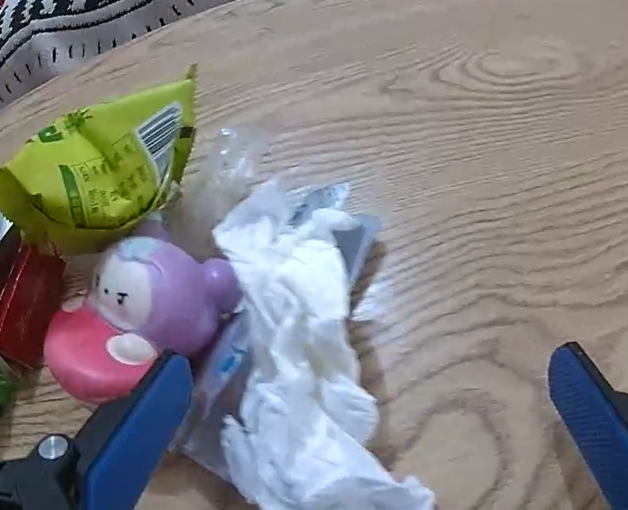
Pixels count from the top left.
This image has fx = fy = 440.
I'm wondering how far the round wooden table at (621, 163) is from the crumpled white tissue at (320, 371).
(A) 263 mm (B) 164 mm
(B) 164 mm
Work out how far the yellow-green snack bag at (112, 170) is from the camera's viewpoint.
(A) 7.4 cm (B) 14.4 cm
(B) 14.4 cm
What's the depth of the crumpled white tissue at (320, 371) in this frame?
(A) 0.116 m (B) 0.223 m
(A) 0.116 m
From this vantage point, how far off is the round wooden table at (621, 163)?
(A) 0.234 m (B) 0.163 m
(B) 0.163 m
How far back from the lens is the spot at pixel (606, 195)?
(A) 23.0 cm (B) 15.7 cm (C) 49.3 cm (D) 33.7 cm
(B) 15.7 cm
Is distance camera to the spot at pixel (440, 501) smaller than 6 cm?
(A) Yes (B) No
(B) No
